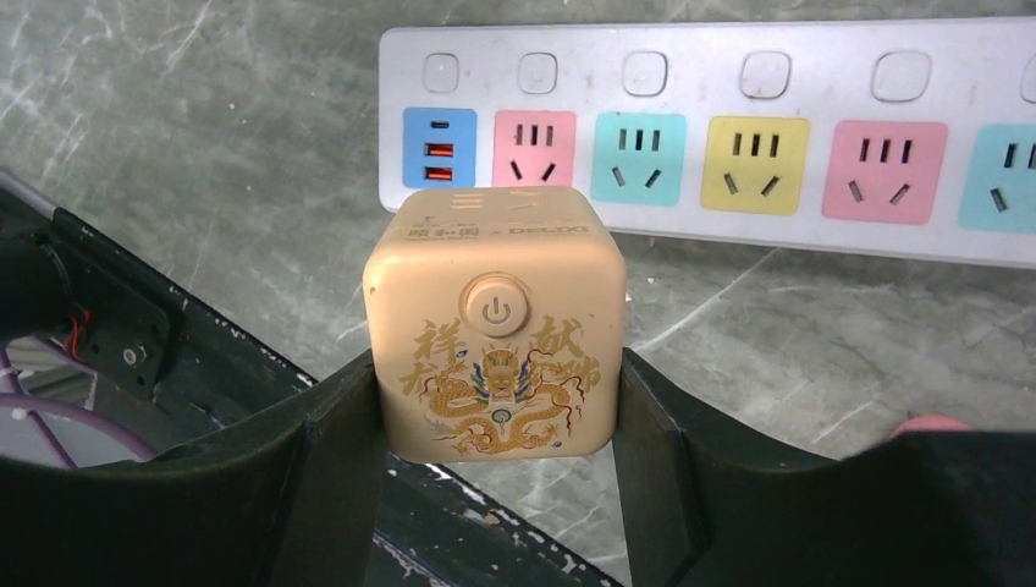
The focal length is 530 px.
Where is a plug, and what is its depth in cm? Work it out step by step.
Position in the image: (494, 272)
Endpoints: (370, 327), (623, 321)
Apparent span = sqrt((623 - 370)^2 + (327 - 321)^2) = 253 px
Actual span: about 5.4 cm
Distance from the camera = focal length * actual span / apparent span = 530 * 5.4 / 253 = 11.3 cm
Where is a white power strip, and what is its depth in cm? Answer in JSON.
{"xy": [800, 135], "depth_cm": 18.6}
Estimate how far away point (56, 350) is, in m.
0.363
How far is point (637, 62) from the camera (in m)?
0.196
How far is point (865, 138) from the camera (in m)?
0.181
